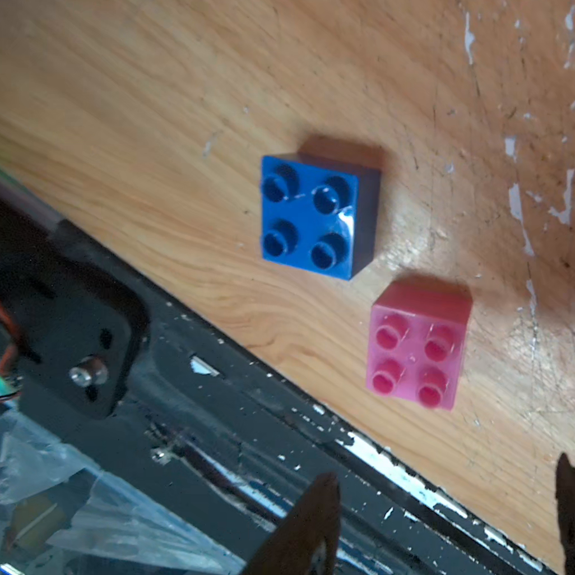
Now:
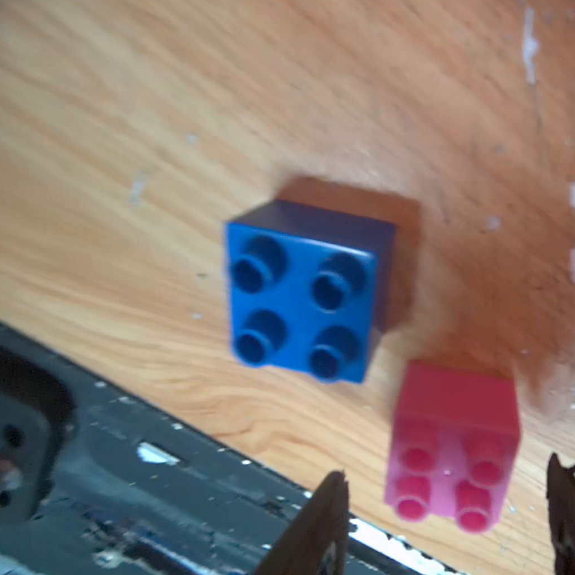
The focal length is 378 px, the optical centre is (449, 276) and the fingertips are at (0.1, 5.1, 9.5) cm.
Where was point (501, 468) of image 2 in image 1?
[448, 349]
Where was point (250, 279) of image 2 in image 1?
[275, 194]
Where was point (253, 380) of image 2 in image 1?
[277, 298]
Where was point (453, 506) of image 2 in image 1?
[415, 385]
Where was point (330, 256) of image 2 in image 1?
[327, 177]
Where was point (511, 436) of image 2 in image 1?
[461, 329]
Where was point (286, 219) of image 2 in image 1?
[302, 159]
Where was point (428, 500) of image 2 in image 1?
[396, 378]
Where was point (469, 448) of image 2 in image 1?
[428, 335]
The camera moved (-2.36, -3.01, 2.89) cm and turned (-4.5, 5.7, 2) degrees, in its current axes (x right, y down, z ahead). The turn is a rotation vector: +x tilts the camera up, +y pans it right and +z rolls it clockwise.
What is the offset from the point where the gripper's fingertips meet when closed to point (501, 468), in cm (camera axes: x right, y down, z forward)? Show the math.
Same point in image 1: (448, 349)
Lens distortion: small
With the camera's turn undone = (448, 349) rotated by (4.5, -5.7, -2) degrees = (413, 320)
Disparity in y = 320 - 468 = -148 px
Pixels from centre = 320 - 276 = 44 px
Depth = (focal length * move down - pixels from centre * move ahead) / disparity = (378 * (-3.01) - 44 * 2.89) / (-148) = (-1137.78 - 127.16) / (-148) = -1264.94 / (-148) = 8.5 cm
Right of the camera: about 1.2 cm
Down from the camera: about 4.1 cm
Offset = (right, down, depth) - fingertips = (1.2, 4.1, 8.5) - (0.1, 5.1, 9.5) = (1.1, -1.0, -1.0) cm
Between the fingers? maybe
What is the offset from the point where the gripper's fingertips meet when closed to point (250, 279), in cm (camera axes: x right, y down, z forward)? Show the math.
Same point in image 1: (275, 194)
Lens distortion: small
With the camera's turn undone = (275, 194) rotated by (4.5, -5.7, -2) degrees = (219, 164)
Disparity in y = 164 - 279 = -115 px
Pixels from centre = 164 - 276 = -112 px
Depth = (focal length * move down - pixels from centre * move ahead) / disparity = (378 * (-3.01) - (-112) * 2.89) / (-115) = (-1137.78 - (-323.68)) / (-115) = -814.1 / (-115) = 7.1 cm
Right of the camera = (x - centre x) * depth / focal length = (250 - 449) * 7.1 / 378 = -3.7 cm
Down from the camera = (y - centre y) * depth / focal length = (279 - 276) * 7.1 / 378 = 0.1 cm
Offset = (right, down, depth) - fingertips = (-3.7, 0.1, 7.1) - (0.1, 5.1, 9.5) = (-3.8, -5.0, -2.4) cm
Between the fingers? no
